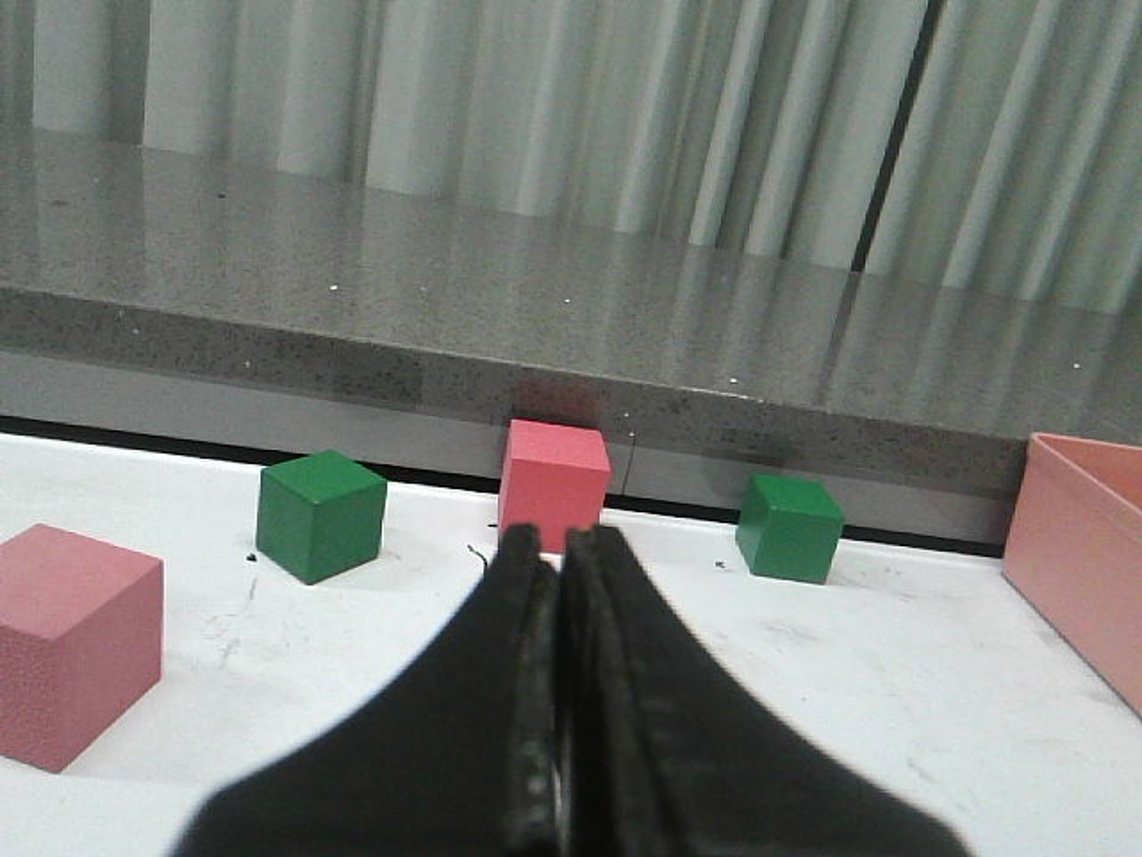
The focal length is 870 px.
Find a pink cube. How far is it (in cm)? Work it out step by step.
Location: (555, 484)
Edges: (502, 480), (605, 495)
Span in the image = √((605 - 502)² + (495 - 480)²) = 104 px
Actual span ≈ 6.1 cm
Distance from the camera = focal length · actual span / span in the image = 870 · 6.1 / 104 = 51.0 cm
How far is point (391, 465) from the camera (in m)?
0.586
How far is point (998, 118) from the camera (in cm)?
115.8
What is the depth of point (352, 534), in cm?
46.8
